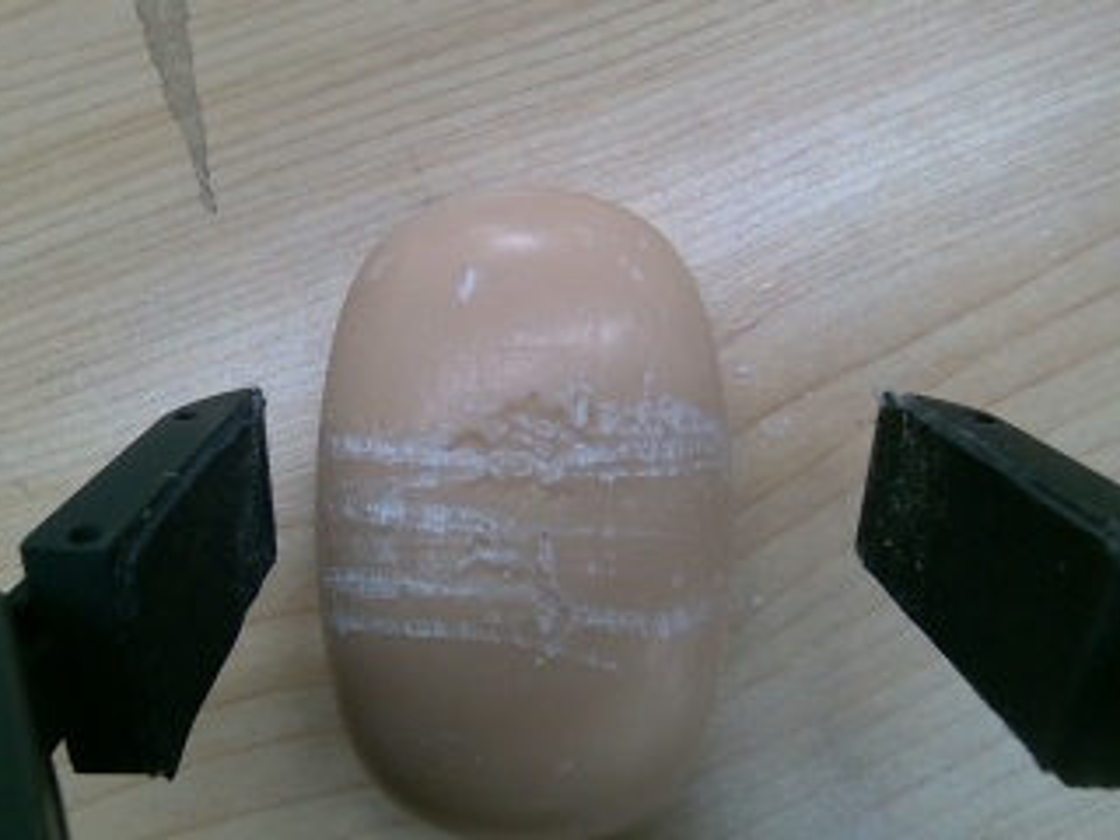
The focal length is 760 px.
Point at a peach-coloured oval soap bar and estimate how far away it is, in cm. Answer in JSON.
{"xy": [530, 495], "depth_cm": 9.8}
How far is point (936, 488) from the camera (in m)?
0.082
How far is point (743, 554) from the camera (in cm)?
12.2
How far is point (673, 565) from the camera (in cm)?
9.8
